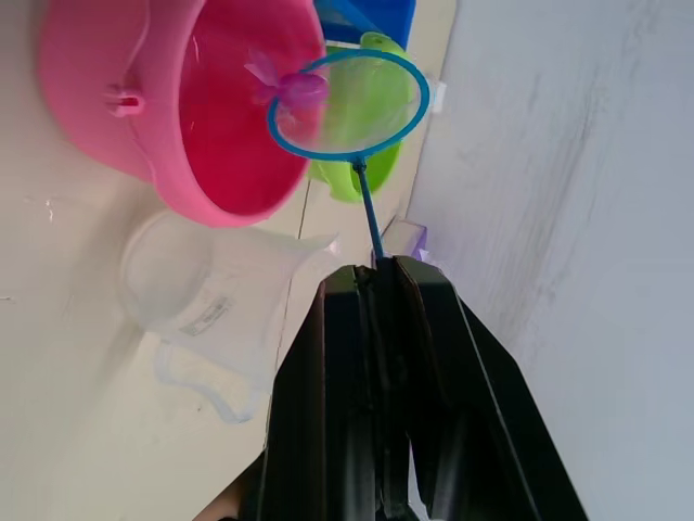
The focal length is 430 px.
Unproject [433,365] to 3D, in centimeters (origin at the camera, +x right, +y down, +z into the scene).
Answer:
(1.2, 1.6, 6.1)

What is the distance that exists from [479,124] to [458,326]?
0.775 m

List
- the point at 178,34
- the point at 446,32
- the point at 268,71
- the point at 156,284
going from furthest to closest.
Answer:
the point at 446,32, the point at 156,284, the point at 268,71, the point at 178,34

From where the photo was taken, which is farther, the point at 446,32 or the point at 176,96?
the point at 446,32

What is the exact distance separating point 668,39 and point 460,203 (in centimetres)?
38.4

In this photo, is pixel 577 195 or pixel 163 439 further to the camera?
pixel 577 195

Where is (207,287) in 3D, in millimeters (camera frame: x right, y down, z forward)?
(-96, 21, 288)

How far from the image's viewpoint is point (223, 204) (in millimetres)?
205

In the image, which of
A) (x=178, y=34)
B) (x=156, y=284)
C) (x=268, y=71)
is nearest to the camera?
(x=178, y=34)

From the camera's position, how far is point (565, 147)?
0.716m

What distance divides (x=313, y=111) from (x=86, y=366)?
0.683ft

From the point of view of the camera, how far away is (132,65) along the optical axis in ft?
0.470

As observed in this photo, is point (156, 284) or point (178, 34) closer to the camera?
point (178, 34)

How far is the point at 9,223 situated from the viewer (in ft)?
0.630

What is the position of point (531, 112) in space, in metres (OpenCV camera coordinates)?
(0.309, -0.244, 0.731)

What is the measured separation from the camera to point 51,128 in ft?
0.625

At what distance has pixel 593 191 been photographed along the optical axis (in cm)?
70.8

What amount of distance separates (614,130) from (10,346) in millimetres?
792

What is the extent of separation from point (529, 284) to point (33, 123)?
0.756 meters

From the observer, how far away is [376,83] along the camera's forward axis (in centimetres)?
19.3

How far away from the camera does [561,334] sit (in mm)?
763

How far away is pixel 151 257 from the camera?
10.58 inches
